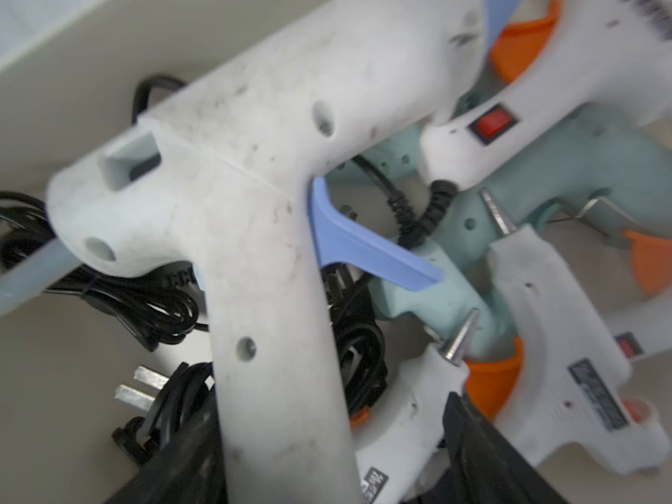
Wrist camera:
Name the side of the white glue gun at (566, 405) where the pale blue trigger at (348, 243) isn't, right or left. right
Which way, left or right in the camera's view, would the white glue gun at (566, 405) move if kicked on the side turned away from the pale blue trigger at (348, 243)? left
